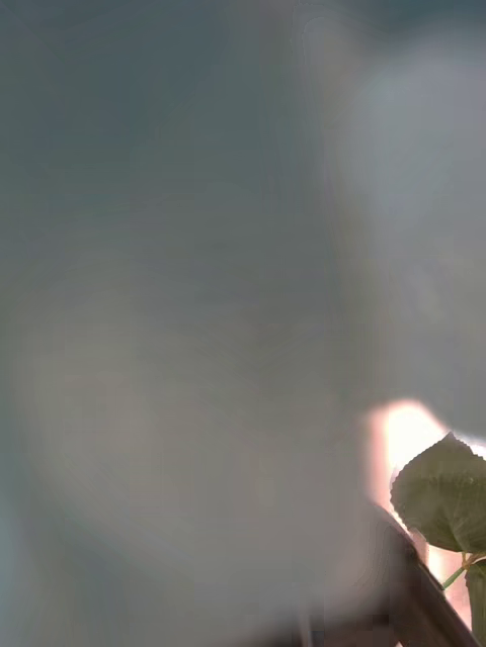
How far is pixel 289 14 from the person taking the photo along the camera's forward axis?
0.389m

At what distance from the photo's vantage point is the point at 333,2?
397mm

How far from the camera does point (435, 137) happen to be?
43.2cm

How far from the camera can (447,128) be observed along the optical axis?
43.2 cm

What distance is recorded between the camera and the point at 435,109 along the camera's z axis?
433 mm

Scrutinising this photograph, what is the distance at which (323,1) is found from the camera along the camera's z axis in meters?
0.394
